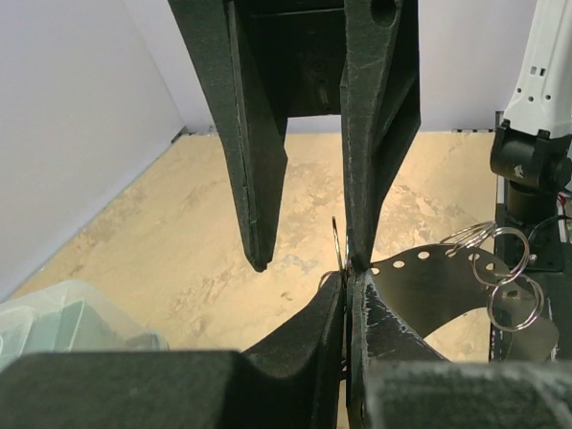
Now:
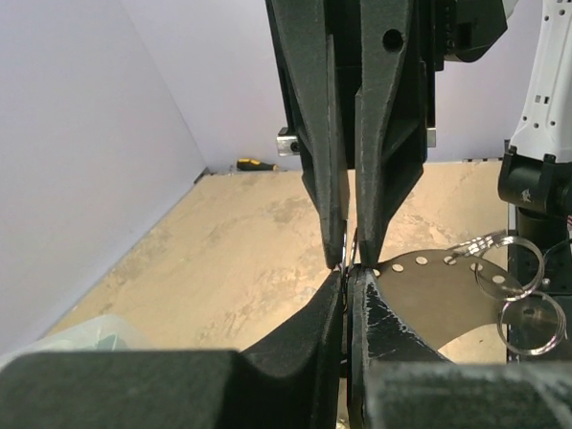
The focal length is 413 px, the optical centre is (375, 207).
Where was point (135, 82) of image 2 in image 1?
[106, 30]
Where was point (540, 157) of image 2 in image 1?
[534, 132]
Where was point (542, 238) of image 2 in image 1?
[532, 214]
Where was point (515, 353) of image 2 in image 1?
[499, 329]
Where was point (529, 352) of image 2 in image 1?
[514, 329]
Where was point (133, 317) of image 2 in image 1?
[105, 280]
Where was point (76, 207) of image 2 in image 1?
[41, 162]
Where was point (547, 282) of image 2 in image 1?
[534, 257]
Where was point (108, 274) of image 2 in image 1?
[78, 235]
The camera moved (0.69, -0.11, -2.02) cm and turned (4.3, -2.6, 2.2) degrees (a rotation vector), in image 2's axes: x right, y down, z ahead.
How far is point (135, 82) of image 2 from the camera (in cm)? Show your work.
In image 1: (106, 30)
Lens distortion: small
With the camera's turn undone = (106, 30) rotated by (-4.3, 2.6, -2.2) degrees = (133, 79)
Shift in y = 79 - 82 = -3 px, too small to triangulate
Estimated depth ~ 86.2 cm
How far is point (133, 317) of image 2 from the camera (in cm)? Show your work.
In image 1: (105, 280)
Lens distortion: small
With the camera's turn undone = (105, 280) rotated by (-4.3, 2.6, -2.2) degrees = (130, 320)
Shift in x = 130 - 133 = -3 px, too small to triangulate
Estimated depth ~ 64.4 cm
